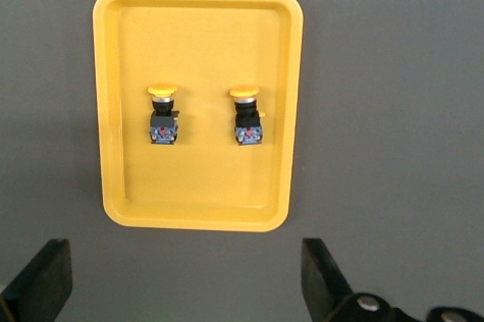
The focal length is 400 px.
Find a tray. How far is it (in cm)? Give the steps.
Location: (207, 41)
Opposite edges: (98, 107), (295, 111)
Span in the image = sqrt((295 - 98)**2 + (111 - 107)**2) = 197 px
Actual span ~ 26.5 cm
Distance from the camera = focal length * actual span / span in the image = 400 * 26.5 / 197 = 53.8 cm
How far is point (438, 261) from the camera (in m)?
0.594
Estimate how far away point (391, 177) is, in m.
0.565
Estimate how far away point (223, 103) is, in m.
0.550
